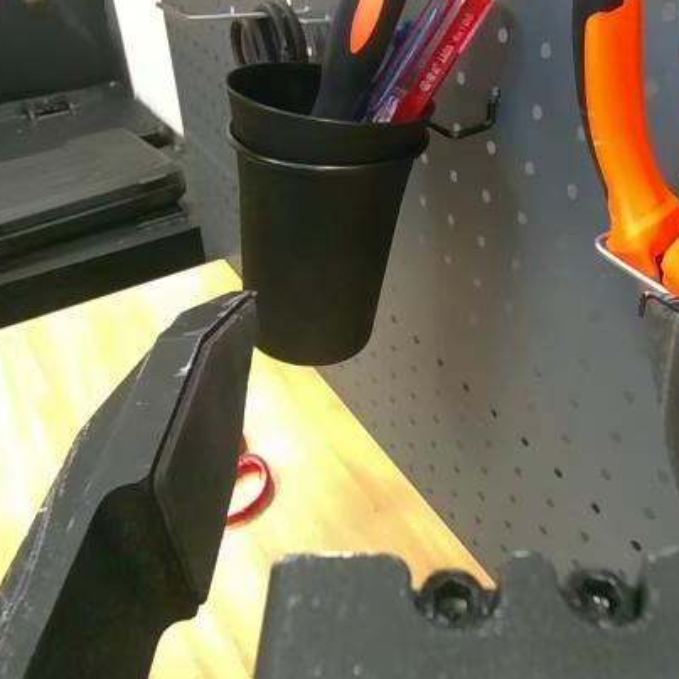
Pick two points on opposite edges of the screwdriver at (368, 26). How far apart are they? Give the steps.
True size ≈ 2.2 cm
Opposite edges: (336, 14), (391, 35)
Size in the image = √((391 − 336)² + (35 − 14)²) = 59 px
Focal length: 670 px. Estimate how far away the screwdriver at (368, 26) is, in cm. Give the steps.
Distance = focal length × true size / size in the image = 670 × 2.2 / 59 = 25.0 cm
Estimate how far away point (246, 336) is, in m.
0.115
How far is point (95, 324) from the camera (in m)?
0.624
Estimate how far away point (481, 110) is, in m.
0.290
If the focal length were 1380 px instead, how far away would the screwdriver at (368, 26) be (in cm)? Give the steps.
Distance = focal length × true size / size in the image = 1380 × 2.2 / 59 = 51.5 cm
